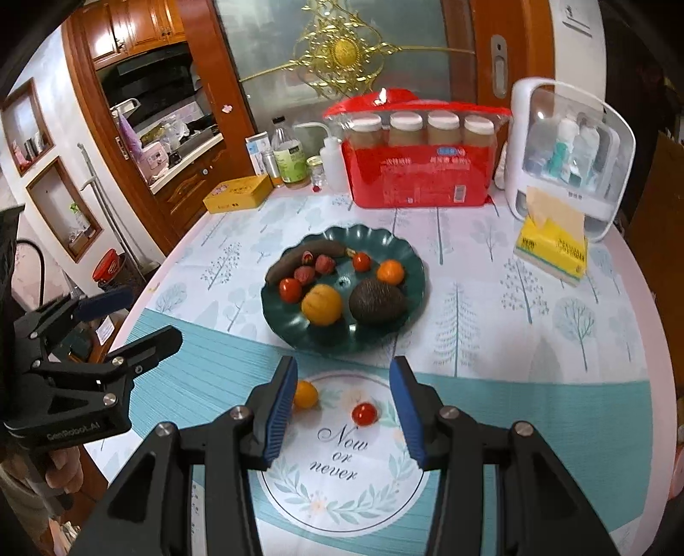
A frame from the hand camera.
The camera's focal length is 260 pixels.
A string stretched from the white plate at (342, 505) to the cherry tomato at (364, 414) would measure 4.4 in.
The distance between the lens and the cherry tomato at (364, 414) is 10.1 in.
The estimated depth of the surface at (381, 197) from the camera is 19.0 in.
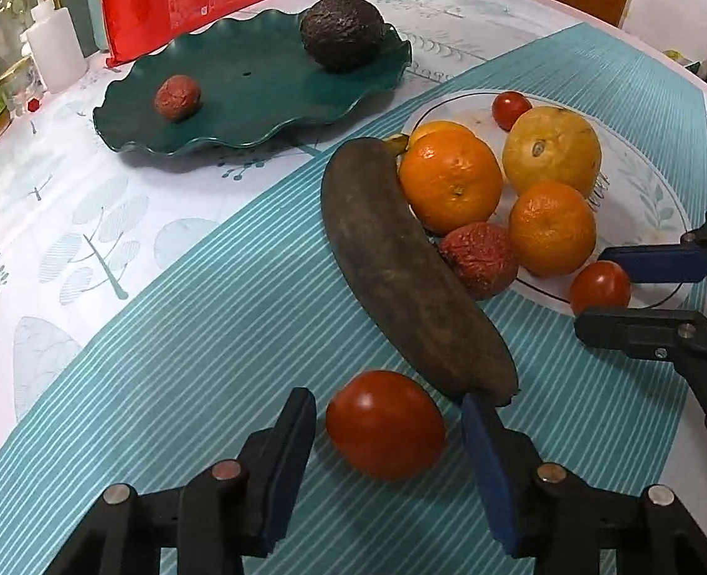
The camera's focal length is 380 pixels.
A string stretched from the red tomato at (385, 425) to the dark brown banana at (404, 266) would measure 2.1 in.
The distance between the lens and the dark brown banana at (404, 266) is 5.0 in.
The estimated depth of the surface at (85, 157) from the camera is 9.0 in.
